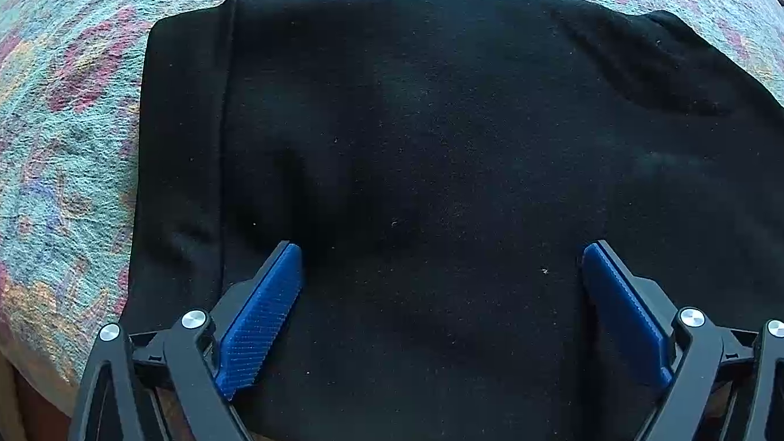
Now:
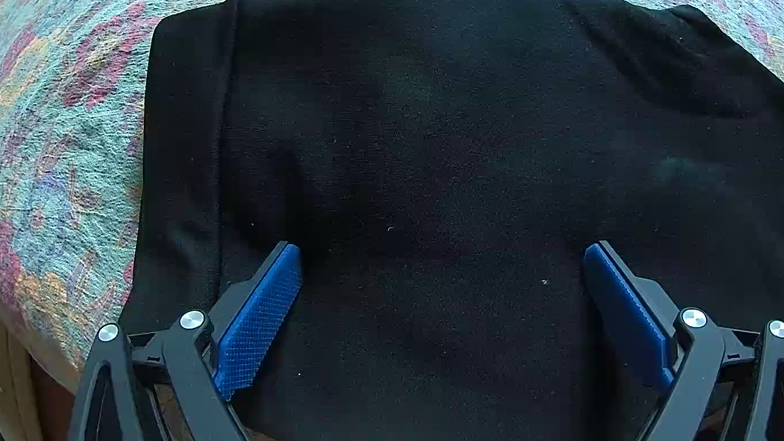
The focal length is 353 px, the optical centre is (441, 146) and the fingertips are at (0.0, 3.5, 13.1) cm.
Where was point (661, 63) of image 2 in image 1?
[641, 65]
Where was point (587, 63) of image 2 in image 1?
[572, 65]
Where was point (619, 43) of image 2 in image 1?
[600, 47]
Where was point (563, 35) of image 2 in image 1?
[548, 39]
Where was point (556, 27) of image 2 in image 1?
[542, 32]
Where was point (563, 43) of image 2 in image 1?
[549, 47]
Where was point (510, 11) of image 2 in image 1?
[499, 17]
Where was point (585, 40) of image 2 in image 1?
[570, 44]
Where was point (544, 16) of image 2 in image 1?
[531, 22]
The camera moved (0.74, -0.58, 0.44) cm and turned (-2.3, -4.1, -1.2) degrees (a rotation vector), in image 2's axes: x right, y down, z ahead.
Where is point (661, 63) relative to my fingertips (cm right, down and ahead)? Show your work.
Match in image 1: (641, 65)
Lens distortion: too large to triangulate
Depth by eye ≈ 15.2 cm
Right of the camera ≈ 11.3 cm
Down from the camera ≈ -4.3 cm
From the fingertips = (right, down, depth) − fingertips = (11.3, -4.3, 15.2) − (0.0, 3.5, 13.1) = (11.3, -7.8, 2.1) cm
Between the fingers? no
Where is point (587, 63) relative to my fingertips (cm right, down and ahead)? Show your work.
Match in image 1: (572, 65)
Lens distortion: too large to triangulate
Depth by eye ≈ 13.9 cm
Right of the camera ≈ 6.3 cm
Down from the camera ≈ -3.6 cm
From the fingertips = (right, down, depth) − fingertips = (6.3, -3.6, 13.9) − (0.0, 3.5, 13.1) = (6.3, -7.1, 0.8) cm
Between the fingers? no
